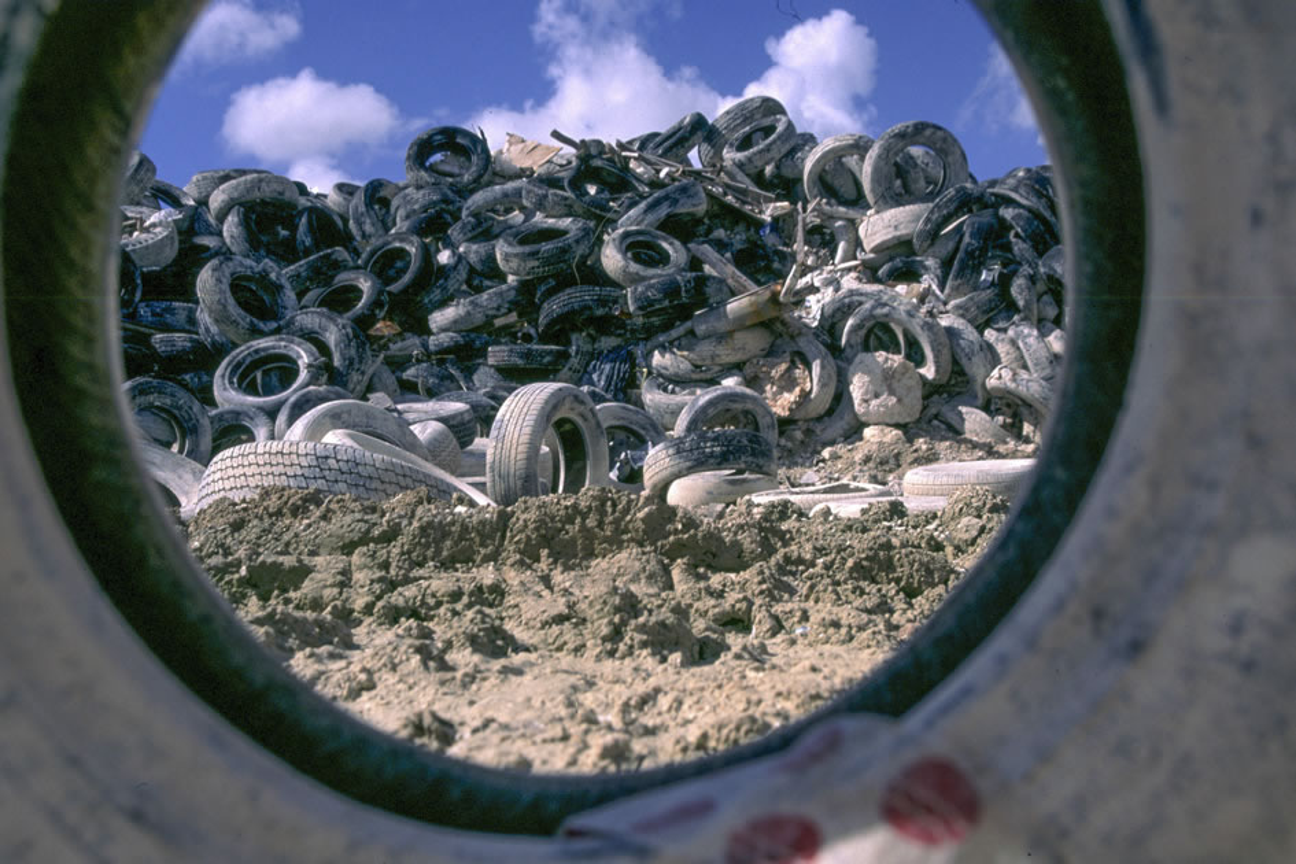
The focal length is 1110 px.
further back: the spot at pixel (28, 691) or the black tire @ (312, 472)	The black tire @ (312, 472)
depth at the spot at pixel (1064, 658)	118.1 cm
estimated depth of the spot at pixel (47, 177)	127.4 cm
